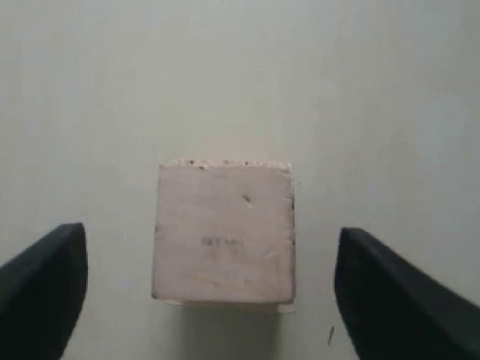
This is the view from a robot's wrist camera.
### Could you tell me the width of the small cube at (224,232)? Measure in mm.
41 millimetres

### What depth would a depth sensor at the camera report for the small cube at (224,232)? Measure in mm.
123 millimetres

